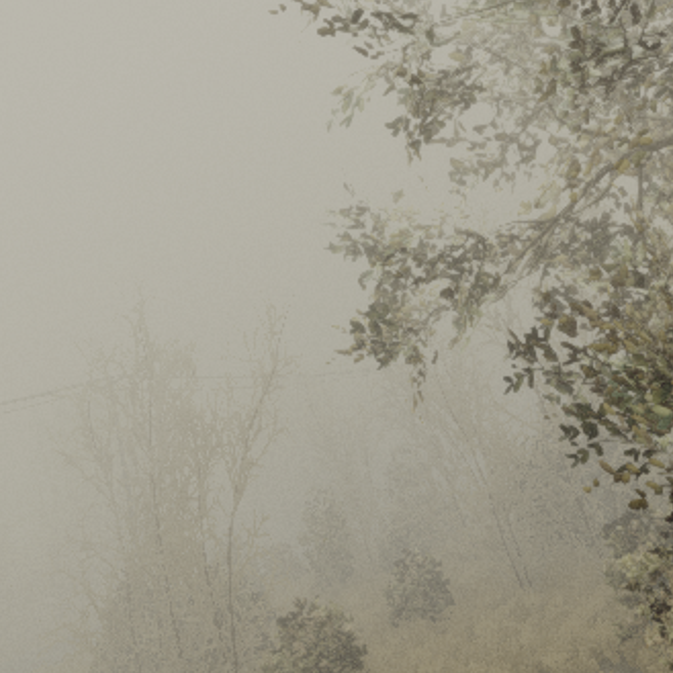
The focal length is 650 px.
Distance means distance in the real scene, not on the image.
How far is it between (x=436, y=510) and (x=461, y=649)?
18.6 metres

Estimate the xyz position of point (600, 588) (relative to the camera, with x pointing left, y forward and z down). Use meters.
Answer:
(-7.04, 20.70, 6.57)

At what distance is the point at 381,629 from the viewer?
2330 cm

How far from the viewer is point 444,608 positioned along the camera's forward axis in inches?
912

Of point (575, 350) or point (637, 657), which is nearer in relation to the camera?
point (575, 350)

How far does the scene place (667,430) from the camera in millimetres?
6840

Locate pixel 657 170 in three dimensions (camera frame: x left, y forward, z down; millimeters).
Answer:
(-4563, 9795, -2498)

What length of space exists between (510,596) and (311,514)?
1226cm

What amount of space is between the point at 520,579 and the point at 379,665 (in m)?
6.74

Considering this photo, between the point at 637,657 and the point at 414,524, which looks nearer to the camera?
the point at 637,657

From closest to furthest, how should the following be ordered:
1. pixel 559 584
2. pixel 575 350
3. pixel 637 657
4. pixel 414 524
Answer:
1. pixel 575 350
2. pixel 637 657
3. pixel 559 584
4. pixel 414 524

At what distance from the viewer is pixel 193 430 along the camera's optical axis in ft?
61.0

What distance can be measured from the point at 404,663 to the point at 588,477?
13331 mm

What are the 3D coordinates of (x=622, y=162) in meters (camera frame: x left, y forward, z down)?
(-2.07, 4.93, -1.32)

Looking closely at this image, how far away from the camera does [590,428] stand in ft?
24.4

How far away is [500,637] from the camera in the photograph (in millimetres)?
19721

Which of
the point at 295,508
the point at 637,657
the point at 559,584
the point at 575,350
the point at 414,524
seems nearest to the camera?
the point at 575,350

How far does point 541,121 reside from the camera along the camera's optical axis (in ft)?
39.4

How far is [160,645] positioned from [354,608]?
768 centimetres

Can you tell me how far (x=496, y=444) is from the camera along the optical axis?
23.6m
